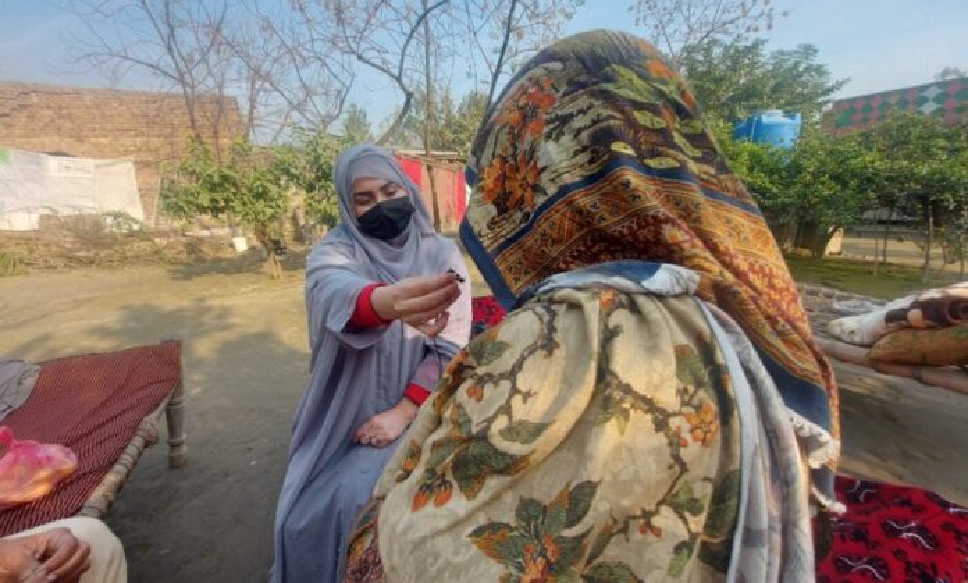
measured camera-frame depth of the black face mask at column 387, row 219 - 1445 mm.
